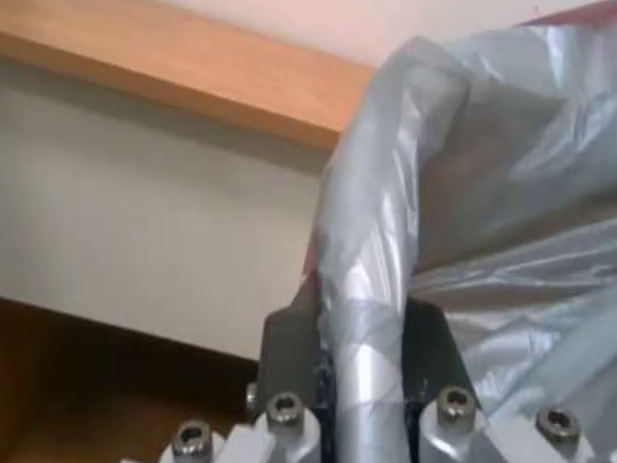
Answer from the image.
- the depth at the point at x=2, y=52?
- approximately 33.9 cm
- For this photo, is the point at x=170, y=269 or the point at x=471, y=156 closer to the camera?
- the point at x=471, y=156
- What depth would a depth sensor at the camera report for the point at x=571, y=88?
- approximately 15.2 cm
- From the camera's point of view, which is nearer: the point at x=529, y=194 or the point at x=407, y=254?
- the point at x=407, y=254
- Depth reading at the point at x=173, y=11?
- approximately 62.1 cm
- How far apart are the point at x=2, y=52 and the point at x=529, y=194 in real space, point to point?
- approximately 34.4 cm
